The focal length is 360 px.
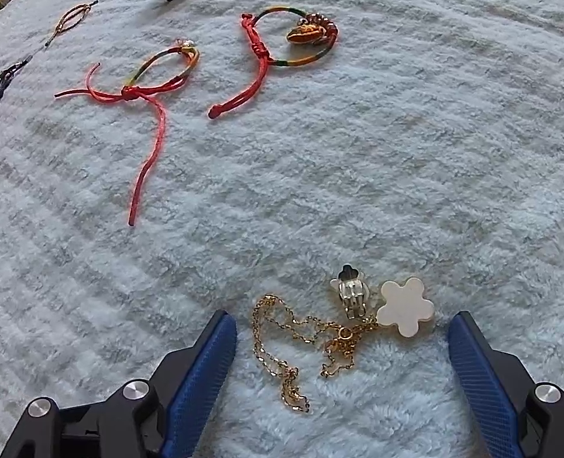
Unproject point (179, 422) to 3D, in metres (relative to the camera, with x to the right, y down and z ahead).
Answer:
(-0.026, 0.045, 0.073)

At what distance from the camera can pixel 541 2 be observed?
184 millimetres

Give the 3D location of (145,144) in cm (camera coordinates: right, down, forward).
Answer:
(-6.8, -4.1, 16.4)

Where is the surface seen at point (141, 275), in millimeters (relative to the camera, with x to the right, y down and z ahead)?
(-55, 17, 131)

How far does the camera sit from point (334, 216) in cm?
12.8

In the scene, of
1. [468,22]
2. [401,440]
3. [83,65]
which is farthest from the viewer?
[83,65]

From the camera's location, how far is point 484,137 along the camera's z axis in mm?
132

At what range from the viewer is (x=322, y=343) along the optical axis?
108 mm

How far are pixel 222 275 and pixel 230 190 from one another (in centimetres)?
3.6

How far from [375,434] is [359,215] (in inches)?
2.94

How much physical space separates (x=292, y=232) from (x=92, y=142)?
130 millimetres

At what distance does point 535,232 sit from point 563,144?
0.055 meters

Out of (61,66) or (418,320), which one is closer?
(418,320)

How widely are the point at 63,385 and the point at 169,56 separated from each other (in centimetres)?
19.1

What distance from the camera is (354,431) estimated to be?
9.3cm

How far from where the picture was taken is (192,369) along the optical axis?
3.51 inches

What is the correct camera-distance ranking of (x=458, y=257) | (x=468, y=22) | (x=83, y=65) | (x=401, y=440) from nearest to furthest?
(x=401, y=440) < (x=458, y=257) < (x=468, y=22) < (x=83, y=65)

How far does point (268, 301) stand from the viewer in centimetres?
11.7

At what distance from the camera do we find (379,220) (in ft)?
0.405

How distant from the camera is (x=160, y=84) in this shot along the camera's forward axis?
0.189m

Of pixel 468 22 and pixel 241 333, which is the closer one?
pixel 241 333

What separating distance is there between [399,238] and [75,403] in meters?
0.139
